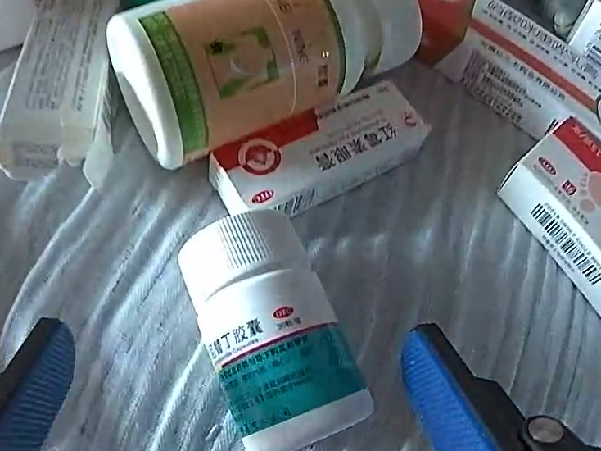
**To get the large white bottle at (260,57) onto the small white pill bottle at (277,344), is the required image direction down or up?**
down

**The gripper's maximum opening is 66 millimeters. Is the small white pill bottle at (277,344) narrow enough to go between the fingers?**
yep

